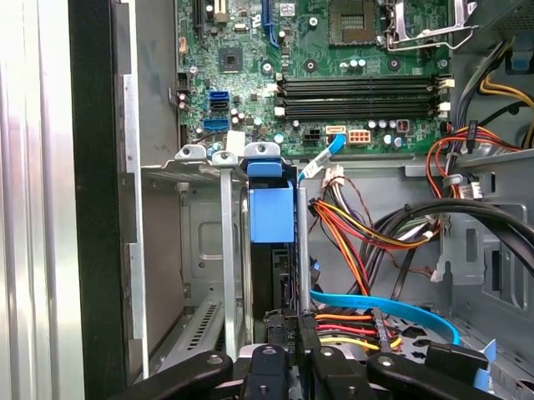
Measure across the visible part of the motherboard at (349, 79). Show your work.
True span ≈ 23.6 cm
Edges: (178, 79), (447, 79)
Span in pixels = 447 − 178 = 269 px
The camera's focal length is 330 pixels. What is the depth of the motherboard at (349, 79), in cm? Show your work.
Depth = focal length × true span ÷ span in pixels = 330 × 23.6 ÷ 269 = 29.0 cm
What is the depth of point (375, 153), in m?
0.304
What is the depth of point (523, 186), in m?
0.216
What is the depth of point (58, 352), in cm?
32.8
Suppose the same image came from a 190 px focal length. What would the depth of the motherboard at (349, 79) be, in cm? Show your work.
Depth = focal length × true span ÷ span in pixels = 190 × 23.6 ÷ 269 = 16.7 cm
